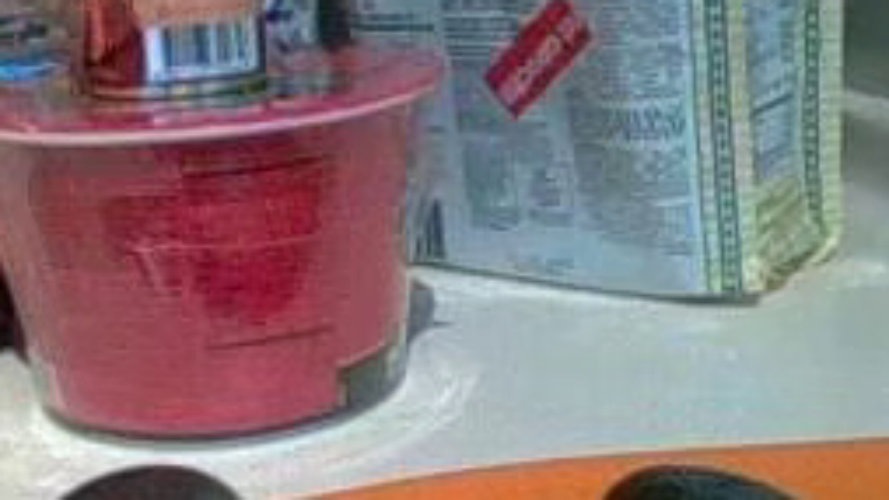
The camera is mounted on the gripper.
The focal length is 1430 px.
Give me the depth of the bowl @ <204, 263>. Close to 347 millimetres.
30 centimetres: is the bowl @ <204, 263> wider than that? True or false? False
